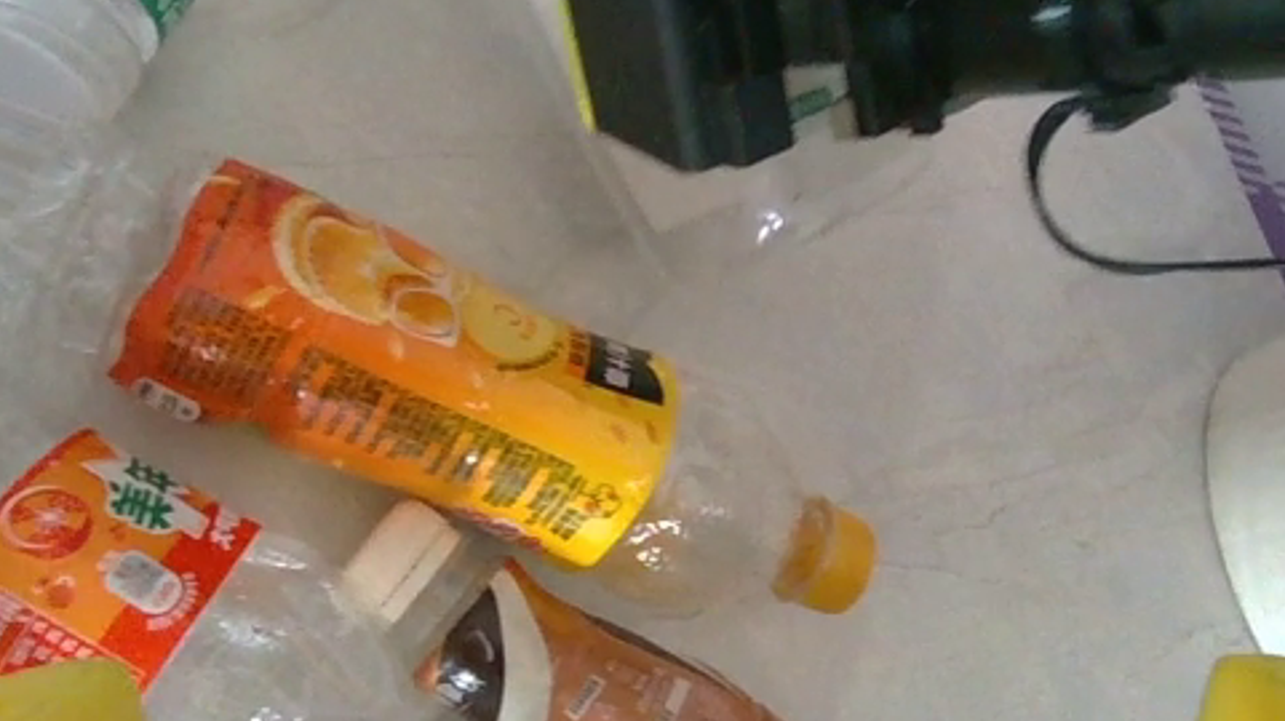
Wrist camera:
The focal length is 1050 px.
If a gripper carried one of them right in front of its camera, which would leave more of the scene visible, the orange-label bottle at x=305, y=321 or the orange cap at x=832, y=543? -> The orange cap.
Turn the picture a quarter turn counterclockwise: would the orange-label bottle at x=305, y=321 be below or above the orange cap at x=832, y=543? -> Below.
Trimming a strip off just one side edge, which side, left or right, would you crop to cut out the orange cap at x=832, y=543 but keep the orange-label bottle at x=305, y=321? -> Right.
